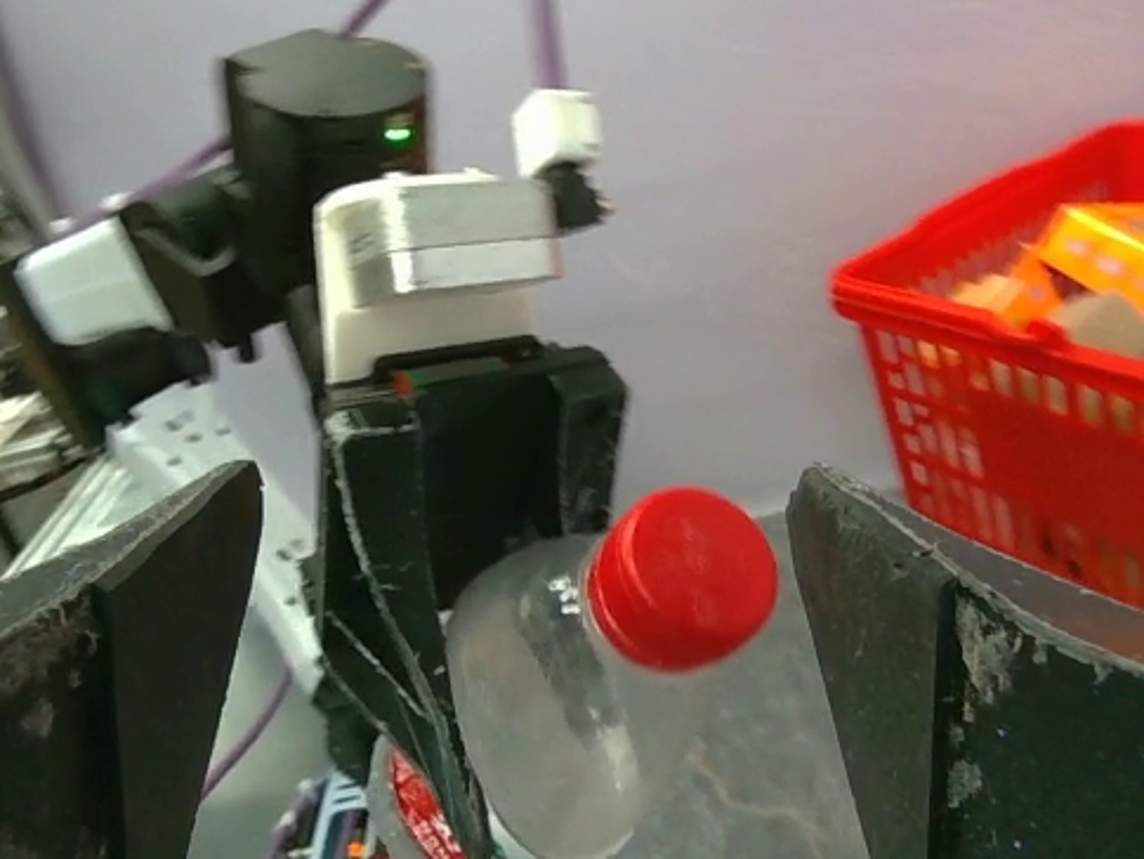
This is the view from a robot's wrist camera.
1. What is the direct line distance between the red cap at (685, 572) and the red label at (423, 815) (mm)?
163
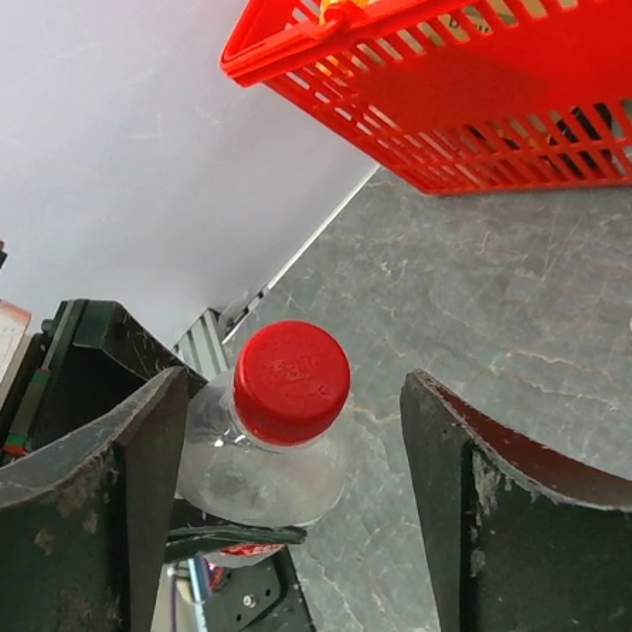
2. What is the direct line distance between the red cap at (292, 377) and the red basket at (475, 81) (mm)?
280
